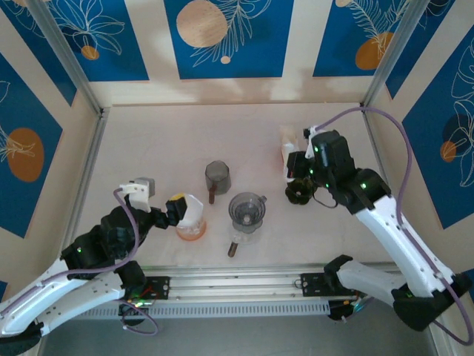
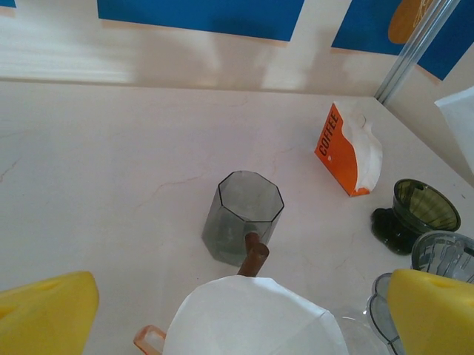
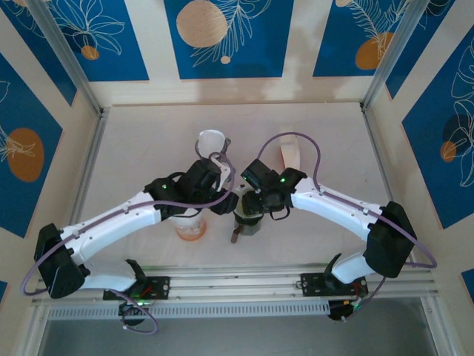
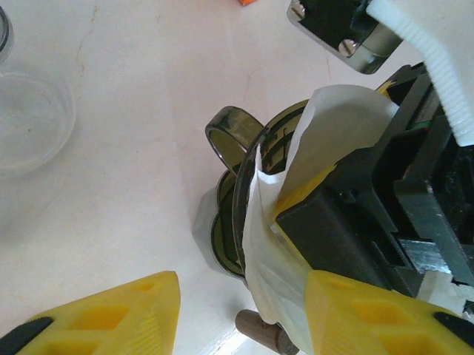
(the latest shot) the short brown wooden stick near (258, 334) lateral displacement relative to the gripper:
Right by 14 mm
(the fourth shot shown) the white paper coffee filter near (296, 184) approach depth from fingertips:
45 mm
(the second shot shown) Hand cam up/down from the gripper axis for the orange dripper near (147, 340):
Down
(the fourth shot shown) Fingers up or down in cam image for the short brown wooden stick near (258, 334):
Down
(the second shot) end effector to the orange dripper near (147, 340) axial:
90 mm
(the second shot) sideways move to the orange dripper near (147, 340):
Left by 78 mm
